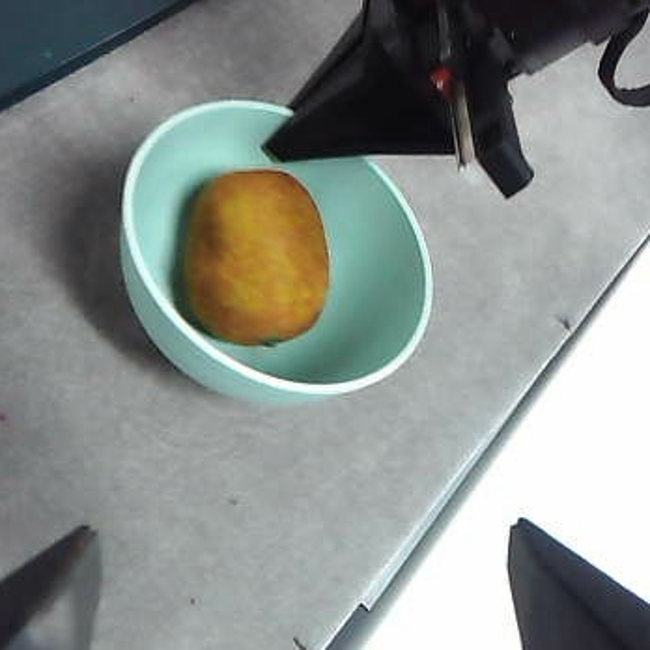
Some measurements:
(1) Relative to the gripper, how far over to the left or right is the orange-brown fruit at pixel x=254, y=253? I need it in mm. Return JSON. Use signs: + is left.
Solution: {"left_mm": 21}
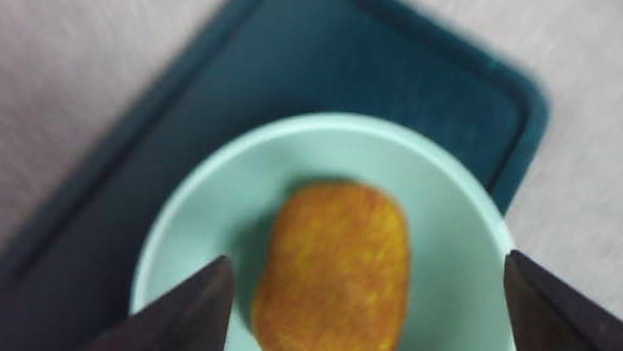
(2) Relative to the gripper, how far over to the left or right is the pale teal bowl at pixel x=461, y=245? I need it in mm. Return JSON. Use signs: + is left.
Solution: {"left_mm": -33}
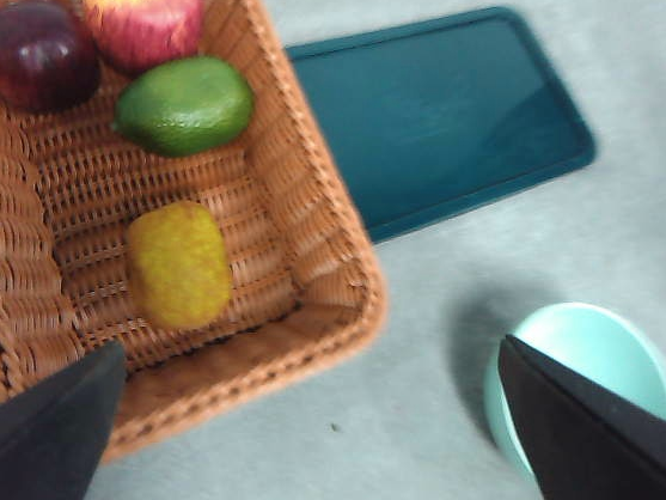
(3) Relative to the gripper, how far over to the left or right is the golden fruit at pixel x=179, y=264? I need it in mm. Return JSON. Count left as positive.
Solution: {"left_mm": 72}
